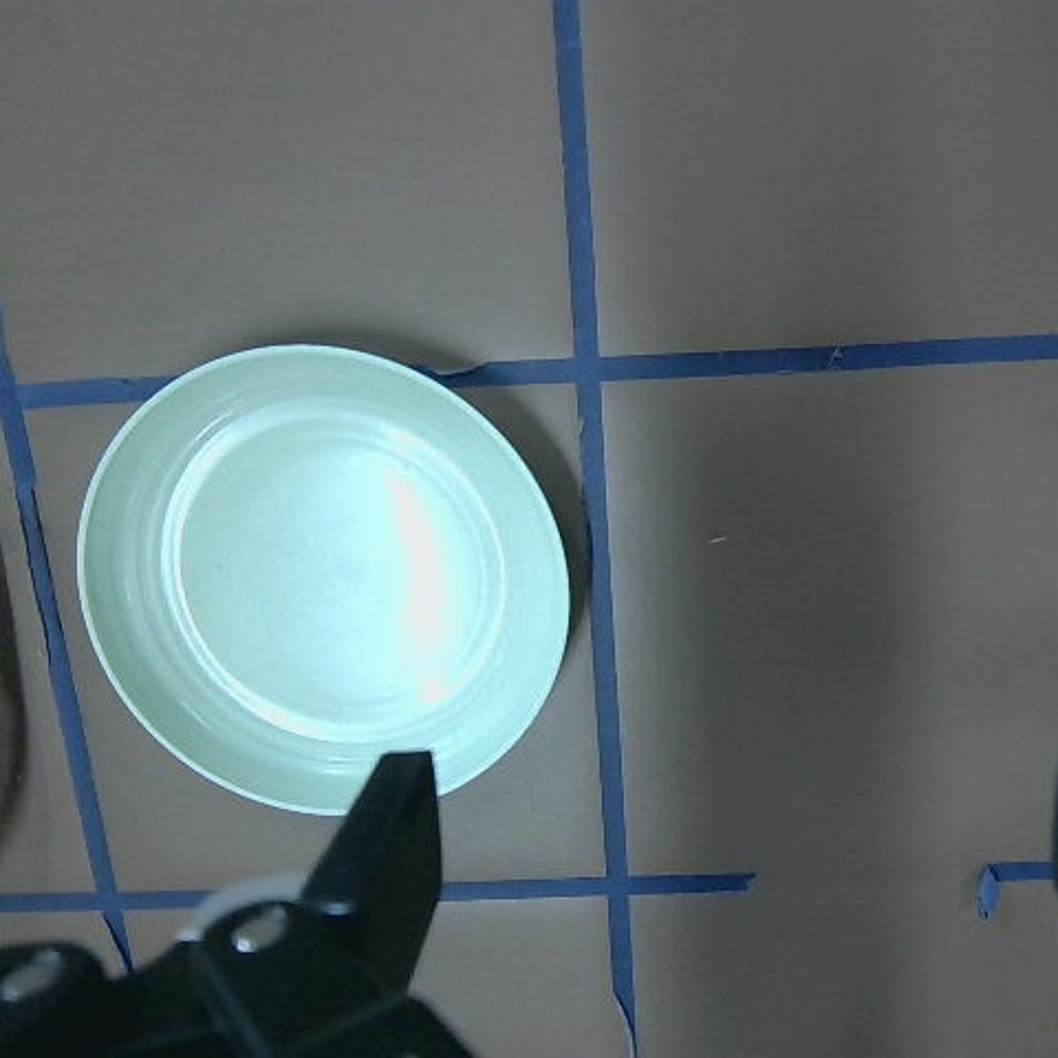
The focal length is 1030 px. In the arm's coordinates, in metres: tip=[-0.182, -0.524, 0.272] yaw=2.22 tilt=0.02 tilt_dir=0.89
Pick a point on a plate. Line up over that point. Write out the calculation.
Plate: at (327, 574)
Where the gripper would land: (709, 470)
Offset right in the image ≈ -0.159 m
Offset up in the image ≈ -0.041 m
Image right, in the arm's axes = (cos(yaw), sin(yaw)) = (cos(2.22), sin(2.22)) = (-0.605, 0.797)
Image up, in the arm's axes = (-sin(yaw), cos(yaw)) = (-0.797, -0.605)
Move = offset right × image right + offset up × image up = -0.159 × (-0.605, 0.797) + (-0.041) × (-0.797, -0.605) = (0.129, -0.102) m
Target = tip + move = (-0.182, -0.524) + (0.129, -0.102) = (-0.053, -0.626) m
Distance to move = √(0.129² + (-0.102)²) = 0.164 m
Lined up to begin with (within 0.02 m)? 0.164 ≥ 0.02, so no
